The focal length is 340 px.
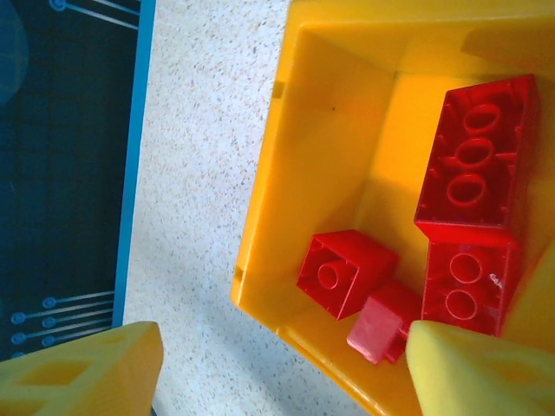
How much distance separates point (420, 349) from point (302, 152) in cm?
9.9

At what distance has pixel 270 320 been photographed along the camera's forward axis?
0.190 m

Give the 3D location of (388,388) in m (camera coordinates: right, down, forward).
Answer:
(0.051, 0.082, 0.156)

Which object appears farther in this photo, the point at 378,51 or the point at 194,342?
the point at 194,342

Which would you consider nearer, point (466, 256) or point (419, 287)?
point (466, 256)

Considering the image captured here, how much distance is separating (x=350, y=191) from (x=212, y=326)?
22.1 cm

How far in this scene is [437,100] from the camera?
0.168 m

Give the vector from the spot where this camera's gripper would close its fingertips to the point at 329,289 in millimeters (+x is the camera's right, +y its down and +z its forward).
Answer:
(24, 6, 81)

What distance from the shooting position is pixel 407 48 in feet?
0.423

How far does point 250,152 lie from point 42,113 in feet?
1.126

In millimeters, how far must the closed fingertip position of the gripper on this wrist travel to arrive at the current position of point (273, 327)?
104

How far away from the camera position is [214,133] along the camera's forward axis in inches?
12.80

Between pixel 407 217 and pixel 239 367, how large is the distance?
213 mm

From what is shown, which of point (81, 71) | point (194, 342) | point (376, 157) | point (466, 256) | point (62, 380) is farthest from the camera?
point (81, 71)

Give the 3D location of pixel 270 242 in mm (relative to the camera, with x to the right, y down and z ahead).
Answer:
(-4, 15, 168)

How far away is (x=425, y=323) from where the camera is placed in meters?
0.085

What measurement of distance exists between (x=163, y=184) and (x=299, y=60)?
312 mm

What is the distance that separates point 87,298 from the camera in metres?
0.574

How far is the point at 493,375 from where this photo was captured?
6.2cm

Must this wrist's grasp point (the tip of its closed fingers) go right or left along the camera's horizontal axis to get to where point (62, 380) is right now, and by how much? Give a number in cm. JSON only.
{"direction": "left", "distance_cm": 4.7}

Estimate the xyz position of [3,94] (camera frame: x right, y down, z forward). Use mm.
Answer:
(-341, -146, 417)

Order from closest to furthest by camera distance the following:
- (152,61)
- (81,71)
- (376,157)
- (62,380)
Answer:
(62,380)
(376,157)
(152,61)
(81,71)

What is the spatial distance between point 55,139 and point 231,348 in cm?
38.3

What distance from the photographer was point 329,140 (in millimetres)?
167

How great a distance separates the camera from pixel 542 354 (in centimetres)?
6.9

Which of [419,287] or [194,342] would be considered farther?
[194,342]

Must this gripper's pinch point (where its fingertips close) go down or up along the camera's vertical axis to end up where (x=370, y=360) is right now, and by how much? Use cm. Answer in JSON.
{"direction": "down", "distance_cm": 3.6}
